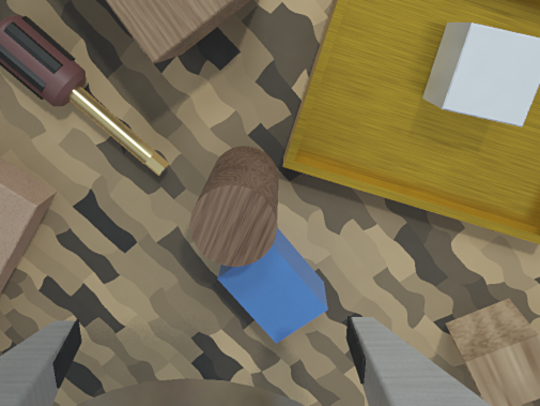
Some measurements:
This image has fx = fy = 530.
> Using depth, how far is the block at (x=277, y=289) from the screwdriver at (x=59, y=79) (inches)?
about 6.1 inches
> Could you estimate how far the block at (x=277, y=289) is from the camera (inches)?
about 11.2 inches
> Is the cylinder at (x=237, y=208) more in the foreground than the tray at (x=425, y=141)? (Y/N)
Y
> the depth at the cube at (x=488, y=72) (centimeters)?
about 23.9 centimeters
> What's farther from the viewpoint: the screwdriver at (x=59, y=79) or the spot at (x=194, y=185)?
the spot at (x=194, y=185)
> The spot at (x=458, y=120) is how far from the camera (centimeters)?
about 28.4 centimeters
